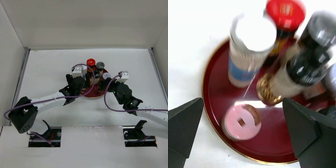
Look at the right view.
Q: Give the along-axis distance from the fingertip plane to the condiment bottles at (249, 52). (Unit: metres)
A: ~0.06 metres
